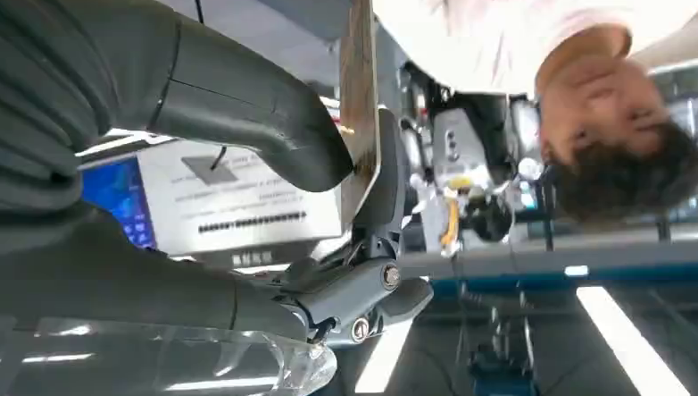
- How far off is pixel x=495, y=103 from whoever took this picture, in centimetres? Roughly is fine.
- 158 cm
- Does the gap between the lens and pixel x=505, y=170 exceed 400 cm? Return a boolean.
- False
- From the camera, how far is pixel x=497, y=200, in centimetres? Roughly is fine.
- 170 cm
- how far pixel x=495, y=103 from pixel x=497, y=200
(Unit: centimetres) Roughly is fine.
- 42 cm
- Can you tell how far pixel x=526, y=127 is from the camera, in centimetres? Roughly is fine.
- 159 cm
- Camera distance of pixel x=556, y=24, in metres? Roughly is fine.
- 0.61 m
